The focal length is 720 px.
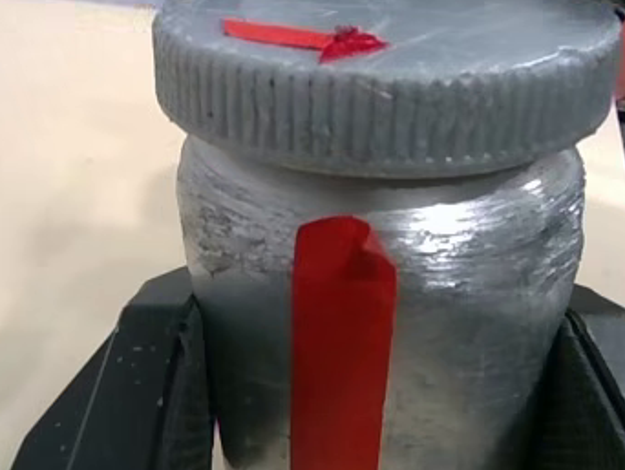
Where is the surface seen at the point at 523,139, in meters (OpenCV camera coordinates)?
(0.018, -0.008, 0.062)

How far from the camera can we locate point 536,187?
0.221 ft

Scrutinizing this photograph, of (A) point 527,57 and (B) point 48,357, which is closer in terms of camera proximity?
(A) point 527,57

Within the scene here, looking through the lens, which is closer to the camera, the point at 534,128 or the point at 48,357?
the point at 534,128

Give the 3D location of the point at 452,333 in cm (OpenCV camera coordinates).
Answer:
(1.3, 0.9, 6.7)

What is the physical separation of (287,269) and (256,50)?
2.0cm

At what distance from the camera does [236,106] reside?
0.207 feet

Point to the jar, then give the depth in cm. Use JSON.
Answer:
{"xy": [455, 346], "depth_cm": 6.7}

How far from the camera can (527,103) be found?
0.061 meters

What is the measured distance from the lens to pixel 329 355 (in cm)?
6.7

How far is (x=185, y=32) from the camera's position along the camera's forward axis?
68 mm

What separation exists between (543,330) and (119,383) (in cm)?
4.2

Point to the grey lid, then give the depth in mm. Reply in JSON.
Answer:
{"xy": [401, 66], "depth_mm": 59}

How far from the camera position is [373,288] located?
6.4 cm

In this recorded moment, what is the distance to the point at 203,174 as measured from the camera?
0.071 meters

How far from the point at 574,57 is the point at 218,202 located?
0.115 feet

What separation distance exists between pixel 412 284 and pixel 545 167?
0.68 inches

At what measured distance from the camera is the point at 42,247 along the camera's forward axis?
37.3 centimetres
